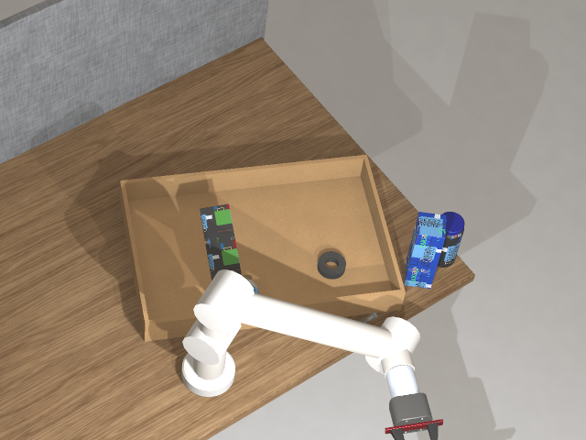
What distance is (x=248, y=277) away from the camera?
3.820 metres

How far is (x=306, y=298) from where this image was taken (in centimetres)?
384.5

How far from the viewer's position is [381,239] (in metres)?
3.924

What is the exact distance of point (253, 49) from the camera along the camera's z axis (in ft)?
14.025

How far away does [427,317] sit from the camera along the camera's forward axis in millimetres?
4584

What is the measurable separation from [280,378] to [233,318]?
363 millimetres

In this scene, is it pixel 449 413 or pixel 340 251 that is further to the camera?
pixel 449 413

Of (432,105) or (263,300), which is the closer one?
(263,300)

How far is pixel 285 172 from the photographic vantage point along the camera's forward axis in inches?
157.15

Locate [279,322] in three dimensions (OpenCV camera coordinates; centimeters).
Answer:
(-2.8, 21.4, 348.3)

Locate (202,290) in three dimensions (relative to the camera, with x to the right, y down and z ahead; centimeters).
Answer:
(-20.8, 16.2, 383.2)

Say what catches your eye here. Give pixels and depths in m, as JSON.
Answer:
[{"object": "box", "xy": [425, 249], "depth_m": 3.769}]

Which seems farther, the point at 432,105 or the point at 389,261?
the point at 432,105

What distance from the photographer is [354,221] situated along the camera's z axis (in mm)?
3984

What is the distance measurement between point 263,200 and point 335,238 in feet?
0.661

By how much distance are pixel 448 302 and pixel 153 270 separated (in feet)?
3.557

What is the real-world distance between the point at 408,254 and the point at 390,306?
0.440 ft

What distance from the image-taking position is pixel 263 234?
12.921ft
